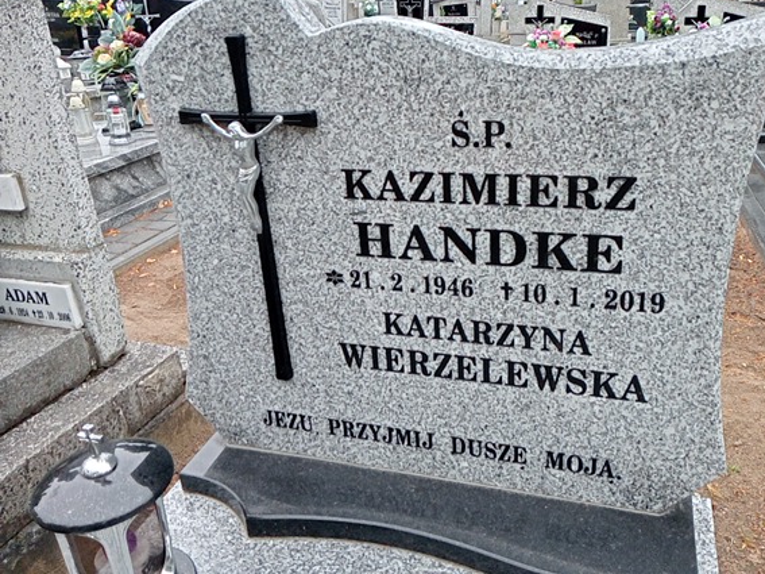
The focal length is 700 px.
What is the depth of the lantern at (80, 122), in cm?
405.0
